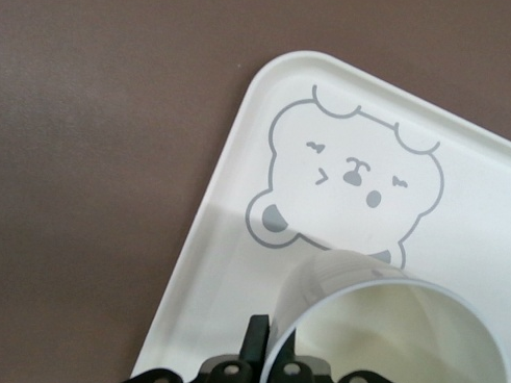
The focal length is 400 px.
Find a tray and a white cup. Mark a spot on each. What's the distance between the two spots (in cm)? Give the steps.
Tray: pixel (338, 160), depth ≈ 22.0 cm
White cup: pixel (359, 315), depth ≈ 20.2 cm
Difference across the image ≈ 8.0 cm
Depth difference = 22.0 - 20.2 = 1.8 cm
Straight-line distance = sqrt(difference across the image^2 + depth difference^2) = sqrt(8.0^2 + 1.8^2) = 8.2 cm
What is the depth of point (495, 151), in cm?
23.0
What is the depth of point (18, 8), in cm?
20.0
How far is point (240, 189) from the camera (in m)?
0.21
